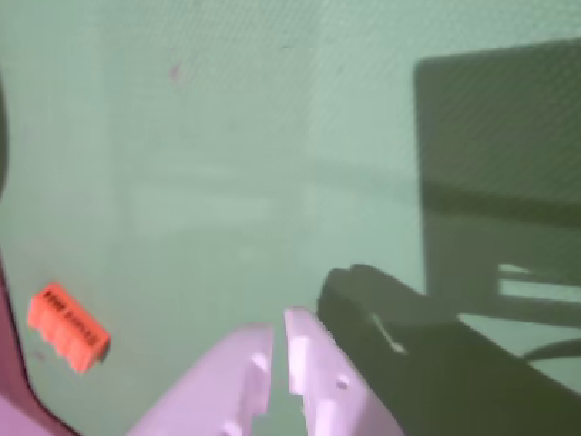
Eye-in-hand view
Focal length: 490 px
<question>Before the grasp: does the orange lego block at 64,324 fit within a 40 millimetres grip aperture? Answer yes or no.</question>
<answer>yes</answer>
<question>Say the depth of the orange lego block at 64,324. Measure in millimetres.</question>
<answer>That's 208 millimetres.</answer>
